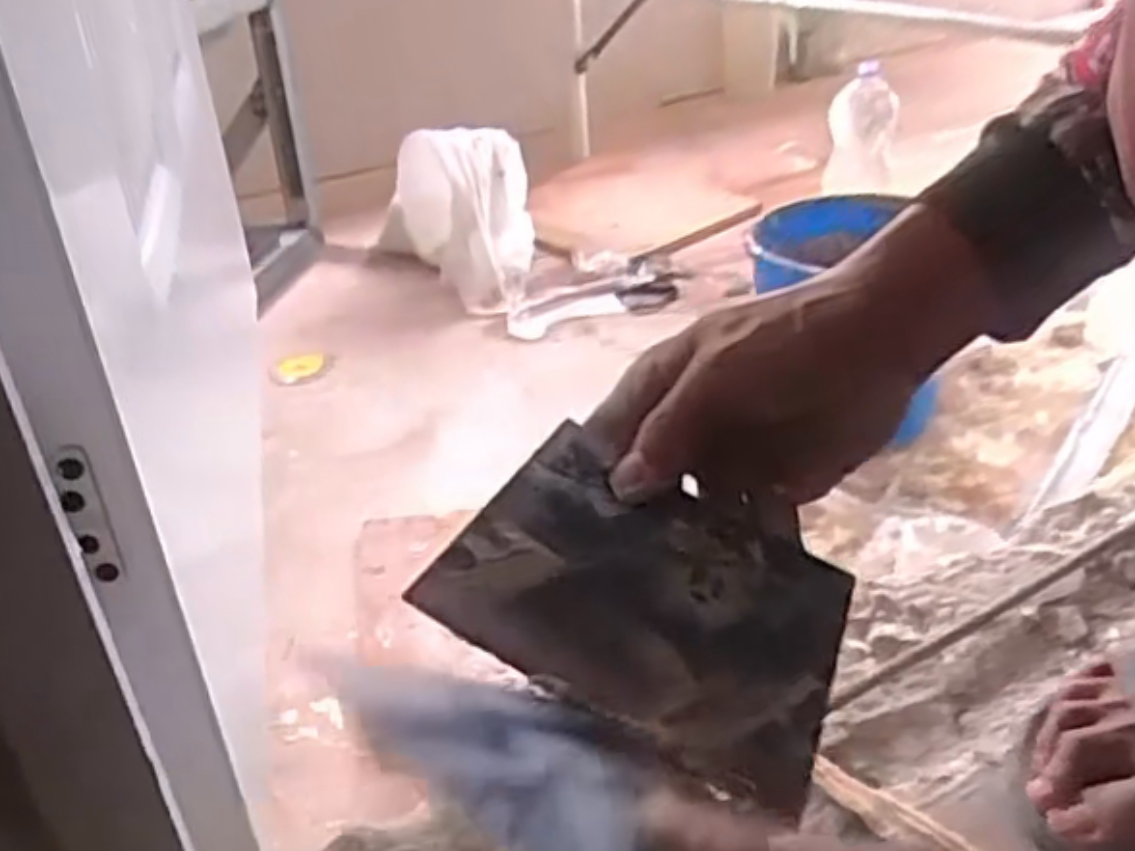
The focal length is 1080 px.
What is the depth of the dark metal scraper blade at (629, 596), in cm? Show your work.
Endpoints: (428, 565), (808, 802)
Real size ≈ 16.0 cm
Size in pixels = sqrt((808 - 428)^2 + (802 - 565)^2) = 448 px
Depth = focal length * real size / size in pixels = 1080 * 16.0 / 448 = 38.6 cm
